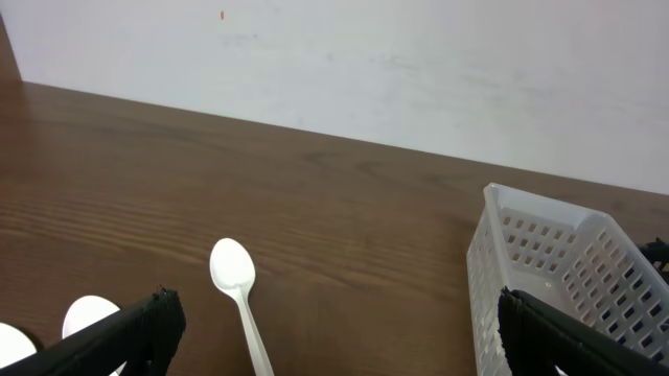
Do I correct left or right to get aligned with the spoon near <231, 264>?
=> left
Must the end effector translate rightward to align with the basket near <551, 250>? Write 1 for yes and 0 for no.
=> 1
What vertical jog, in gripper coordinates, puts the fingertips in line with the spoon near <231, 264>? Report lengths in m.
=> 0.125 m down
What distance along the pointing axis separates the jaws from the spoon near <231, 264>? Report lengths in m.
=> 0.175 m
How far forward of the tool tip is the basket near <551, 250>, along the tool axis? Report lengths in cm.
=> 23.4 cm
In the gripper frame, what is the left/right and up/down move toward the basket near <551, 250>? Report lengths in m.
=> 0.236 m to the right; 0.152 m down
